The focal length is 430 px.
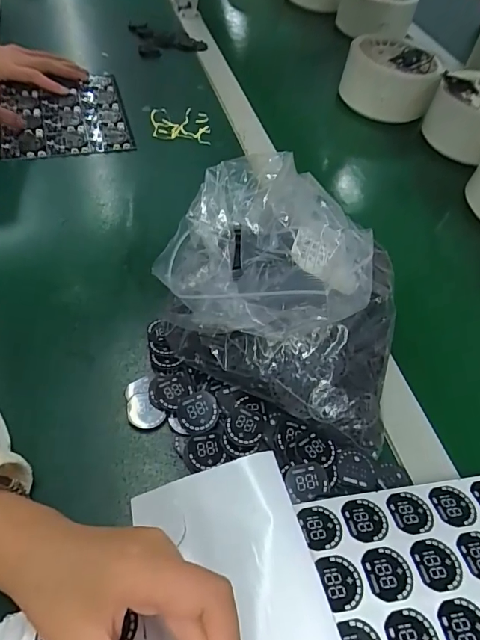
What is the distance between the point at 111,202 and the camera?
1.552 feet

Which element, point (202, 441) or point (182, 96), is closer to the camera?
point (202, 441)

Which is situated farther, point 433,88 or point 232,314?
point 433,88

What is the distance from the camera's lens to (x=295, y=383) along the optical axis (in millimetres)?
325

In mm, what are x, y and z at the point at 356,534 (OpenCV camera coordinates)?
(75, 139, 277)

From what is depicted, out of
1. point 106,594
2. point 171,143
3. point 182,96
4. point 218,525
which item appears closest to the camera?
point 106,594

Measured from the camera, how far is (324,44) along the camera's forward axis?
37.45 inches

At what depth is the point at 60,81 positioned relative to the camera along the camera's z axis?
0.575 metres

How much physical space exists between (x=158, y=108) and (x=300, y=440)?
17.95 inches

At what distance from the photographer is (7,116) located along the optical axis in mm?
476

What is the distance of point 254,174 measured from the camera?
15.06 inches

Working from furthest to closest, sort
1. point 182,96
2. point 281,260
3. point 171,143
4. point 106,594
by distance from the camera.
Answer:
point 182,96
point 171,143
point 281,260
point 106,594

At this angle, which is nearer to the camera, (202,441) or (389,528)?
(389,528)

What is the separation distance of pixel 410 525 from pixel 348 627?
7.8 cm

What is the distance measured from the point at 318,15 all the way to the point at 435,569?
0.987m

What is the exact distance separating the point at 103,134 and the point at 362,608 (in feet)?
1.831

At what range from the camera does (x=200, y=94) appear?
2.057 feet

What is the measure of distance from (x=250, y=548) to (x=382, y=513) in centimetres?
9.8

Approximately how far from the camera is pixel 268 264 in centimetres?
30.9

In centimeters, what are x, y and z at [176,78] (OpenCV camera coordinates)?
(-9.5, -36.1, 64.3)

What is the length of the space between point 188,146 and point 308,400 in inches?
15.35

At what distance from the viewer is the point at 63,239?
46.4 cm

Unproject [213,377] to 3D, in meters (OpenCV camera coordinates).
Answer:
(-0.021, 0.046, 0.345)
